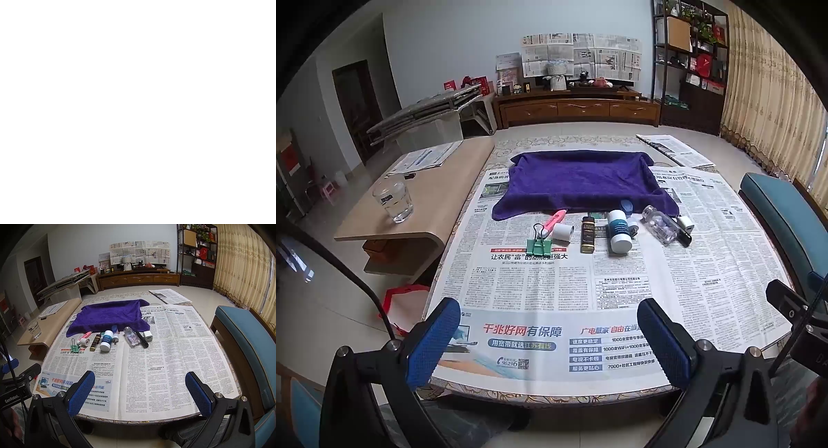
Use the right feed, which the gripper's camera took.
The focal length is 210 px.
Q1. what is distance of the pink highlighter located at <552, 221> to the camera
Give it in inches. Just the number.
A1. 15.6

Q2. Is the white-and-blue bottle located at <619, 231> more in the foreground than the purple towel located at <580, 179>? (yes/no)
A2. Yes.

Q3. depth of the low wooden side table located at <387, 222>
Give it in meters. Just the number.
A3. 0.395

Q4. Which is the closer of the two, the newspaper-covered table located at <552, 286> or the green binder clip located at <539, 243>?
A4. newspaper-covered table

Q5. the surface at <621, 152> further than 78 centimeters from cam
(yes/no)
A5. No.

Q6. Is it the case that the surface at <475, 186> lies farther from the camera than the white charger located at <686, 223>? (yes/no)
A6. Yes.

